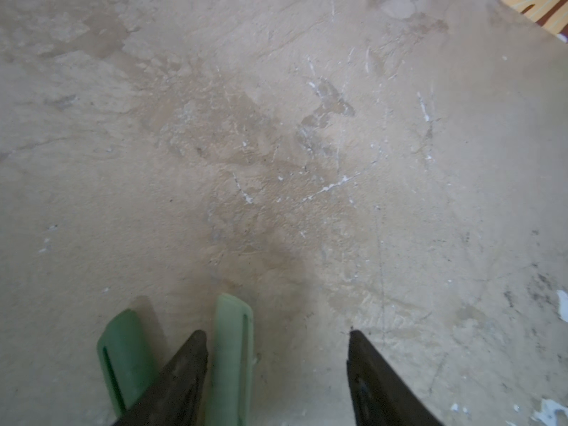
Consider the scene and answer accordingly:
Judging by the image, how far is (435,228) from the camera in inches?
6.43

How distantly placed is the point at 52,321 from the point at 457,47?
34.9cm

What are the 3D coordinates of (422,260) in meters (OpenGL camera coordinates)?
(0.087, -0.028, -0.153)

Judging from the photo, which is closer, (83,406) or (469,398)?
(83,406)

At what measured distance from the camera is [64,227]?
3.99 inches

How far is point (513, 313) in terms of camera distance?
0.164 m

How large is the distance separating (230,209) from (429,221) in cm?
13.1

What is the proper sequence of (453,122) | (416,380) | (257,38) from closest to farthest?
(416,380) < (257,38) < (453,122)

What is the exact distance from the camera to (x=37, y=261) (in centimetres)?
9.6

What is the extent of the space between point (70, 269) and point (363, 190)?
0.510 ft

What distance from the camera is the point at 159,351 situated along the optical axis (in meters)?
0.100

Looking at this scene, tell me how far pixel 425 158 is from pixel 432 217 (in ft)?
0.138

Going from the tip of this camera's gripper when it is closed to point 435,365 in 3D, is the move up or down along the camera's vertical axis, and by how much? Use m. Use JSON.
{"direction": "down", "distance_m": 0.030}

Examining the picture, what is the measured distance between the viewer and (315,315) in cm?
12.4

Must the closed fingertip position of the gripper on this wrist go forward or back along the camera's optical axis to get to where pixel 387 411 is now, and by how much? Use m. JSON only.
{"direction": "back", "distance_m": 0.027}

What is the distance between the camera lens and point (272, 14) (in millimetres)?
172

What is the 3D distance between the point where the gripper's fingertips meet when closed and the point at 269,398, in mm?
31

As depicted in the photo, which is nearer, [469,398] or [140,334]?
[140,334]

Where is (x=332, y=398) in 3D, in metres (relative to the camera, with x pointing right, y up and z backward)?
(0.023, -0.083, -0.116)

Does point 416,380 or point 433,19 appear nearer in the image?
point 416,380

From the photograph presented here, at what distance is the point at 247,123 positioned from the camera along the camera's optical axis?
0.142 m

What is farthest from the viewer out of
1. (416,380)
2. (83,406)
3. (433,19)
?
(433,19)

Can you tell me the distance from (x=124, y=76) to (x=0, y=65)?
5.3 cm

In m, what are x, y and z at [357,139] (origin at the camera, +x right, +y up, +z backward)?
(0.050, 0.047, -0.164)

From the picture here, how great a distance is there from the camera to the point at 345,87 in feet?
0.570

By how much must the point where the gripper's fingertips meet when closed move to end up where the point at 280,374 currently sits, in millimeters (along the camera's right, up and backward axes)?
(2, -20, -17)

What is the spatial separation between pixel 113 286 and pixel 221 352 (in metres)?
0.054
